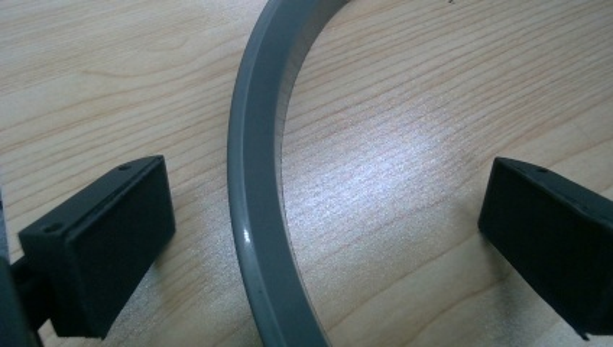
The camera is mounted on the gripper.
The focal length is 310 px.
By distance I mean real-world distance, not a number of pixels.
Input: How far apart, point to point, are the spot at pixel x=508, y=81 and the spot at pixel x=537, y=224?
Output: 7 cm
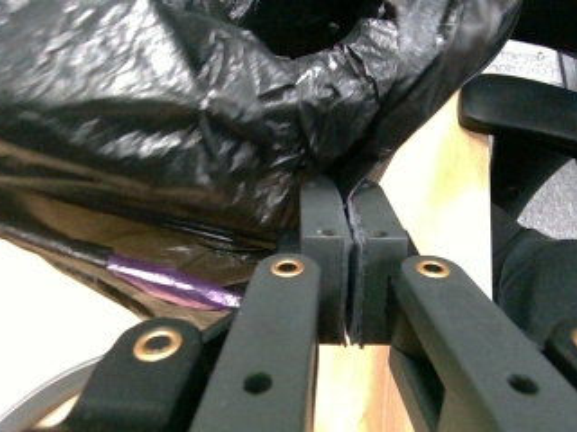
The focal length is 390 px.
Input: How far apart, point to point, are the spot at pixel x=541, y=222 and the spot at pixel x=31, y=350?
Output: 134 cm
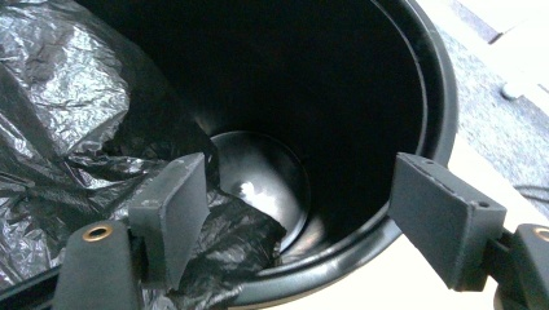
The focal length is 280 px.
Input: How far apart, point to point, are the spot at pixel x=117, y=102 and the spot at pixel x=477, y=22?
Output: 189 cm
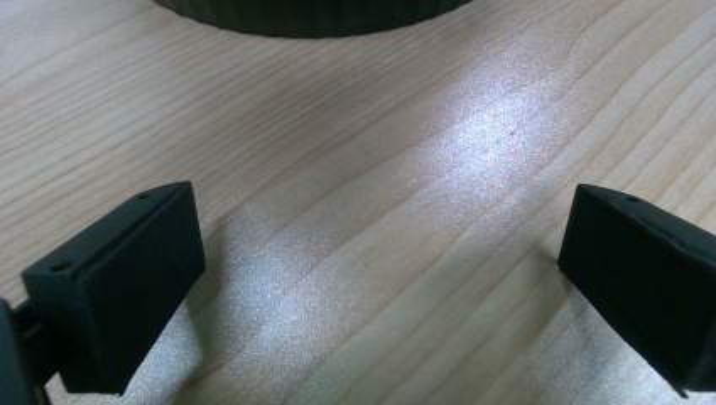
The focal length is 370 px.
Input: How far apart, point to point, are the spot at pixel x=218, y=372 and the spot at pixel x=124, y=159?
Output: 7 cm
